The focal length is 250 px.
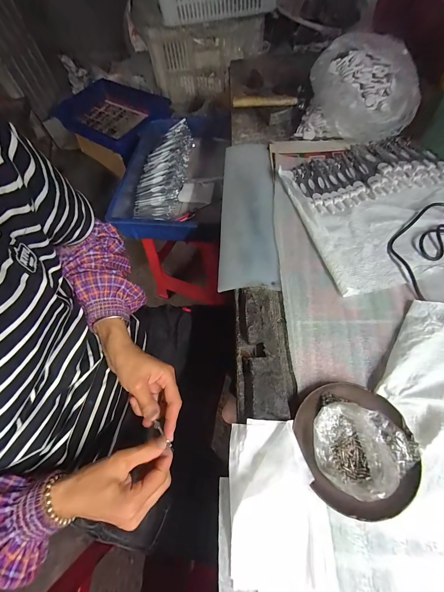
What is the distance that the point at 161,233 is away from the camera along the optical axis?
1.889ft

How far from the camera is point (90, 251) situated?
1.219ft

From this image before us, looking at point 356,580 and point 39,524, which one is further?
point 39,524

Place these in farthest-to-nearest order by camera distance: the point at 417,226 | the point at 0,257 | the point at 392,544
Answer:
the point at 417,226
the point at 392,544
the point at 0,257

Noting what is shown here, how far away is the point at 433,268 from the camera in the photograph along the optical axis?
0.36 metres

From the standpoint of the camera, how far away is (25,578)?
24.5 cm

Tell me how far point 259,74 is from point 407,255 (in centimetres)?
62.1

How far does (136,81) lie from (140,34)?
158 mm

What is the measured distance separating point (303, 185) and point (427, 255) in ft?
0.73

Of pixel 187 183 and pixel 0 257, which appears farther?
pixel 187 183

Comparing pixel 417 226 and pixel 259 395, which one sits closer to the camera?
pixel 259 395

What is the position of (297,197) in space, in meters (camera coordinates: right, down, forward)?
(0.130, -0.169, 0.434)

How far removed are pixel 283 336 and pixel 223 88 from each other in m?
1.22

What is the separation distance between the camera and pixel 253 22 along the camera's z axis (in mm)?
935

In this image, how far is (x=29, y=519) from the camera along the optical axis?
246 mm

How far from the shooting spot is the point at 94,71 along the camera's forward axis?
1803mm

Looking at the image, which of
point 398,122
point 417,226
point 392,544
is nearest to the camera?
point 392,544

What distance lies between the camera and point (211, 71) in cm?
103.0

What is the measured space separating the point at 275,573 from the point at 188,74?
4.746 feet

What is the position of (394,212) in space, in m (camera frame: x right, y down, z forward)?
(0.281, -0.135, 0.411)

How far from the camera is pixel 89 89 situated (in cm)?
114.6

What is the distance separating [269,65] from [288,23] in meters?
0.78

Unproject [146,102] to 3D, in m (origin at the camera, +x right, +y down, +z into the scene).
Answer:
(-0.309, -0.786, 1.027)
